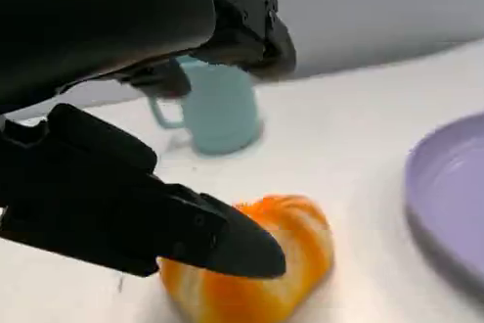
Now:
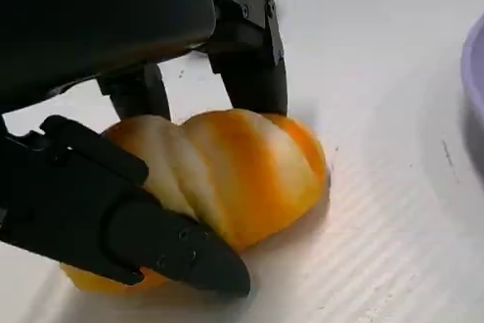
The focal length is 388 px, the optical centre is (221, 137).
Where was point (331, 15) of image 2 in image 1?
[301, 118]
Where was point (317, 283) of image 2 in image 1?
[337, 308]
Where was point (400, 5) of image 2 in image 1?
[348, 114]
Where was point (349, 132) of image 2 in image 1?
[334, 211]
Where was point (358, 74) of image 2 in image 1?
[331, 169]
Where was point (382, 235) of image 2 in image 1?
[368, 276]
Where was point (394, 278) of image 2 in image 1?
[380, 300]
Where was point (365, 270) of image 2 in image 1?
[363, 298]
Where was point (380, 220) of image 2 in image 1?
[365, 268]
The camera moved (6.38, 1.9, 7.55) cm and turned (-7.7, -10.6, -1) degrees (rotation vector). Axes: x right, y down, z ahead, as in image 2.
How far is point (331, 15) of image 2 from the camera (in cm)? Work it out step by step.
Same point in image 1: (301, 118)
Lens distortion: small
Without the rotation = (301, 118) rotated by (7.7, 10.6, 1) degrees = (383, 64)
Disparity in x = 383 − 331 = 52 px
Pixels from centre = 383 − 221 = 162 px
Depth = (focal length × move right − pixels from centre × move ahead) / disparity = (388 × 6.38 − 162 × 7.55) / 52 = (2475.44 − 1223.1) / 52 = 1252.34 / 52 = 24.1 cm
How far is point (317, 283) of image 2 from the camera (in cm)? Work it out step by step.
Same point in image 1: (337, 308)
Lens distortion: small
Without the rotation = (337, 308) rotated by (7.7, 10.6, 1) degrees = (410, 261)
Disparity in x = 410 − 317 = 93 px
Pixels from centre = 410 − 221 = 189 px
Depth = (focal length × move right − pixels from centre × move ahead) / disparity = (388 × 6.38 − 189 × 7.55) / 93 = (2475.44 − 1426.95) / 93 = 1048.49 / 93 = 11.3 cm
